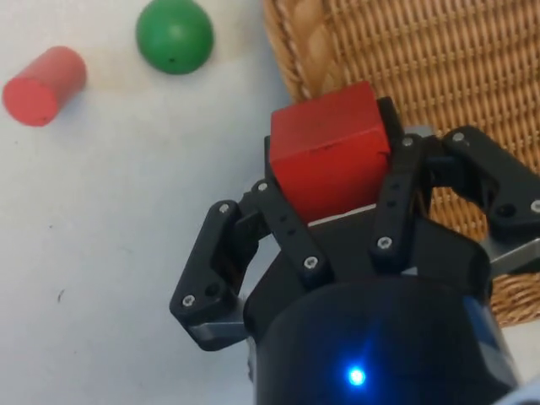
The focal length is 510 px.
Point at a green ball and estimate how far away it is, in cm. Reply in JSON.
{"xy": [175, 34], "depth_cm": 28.0}
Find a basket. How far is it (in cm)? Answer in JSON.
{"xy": [456, 62], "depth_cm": 32.1}
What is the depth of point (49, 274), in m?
0.426
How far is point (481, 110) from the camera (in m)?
0.339
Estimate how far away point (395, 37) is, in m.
0.311
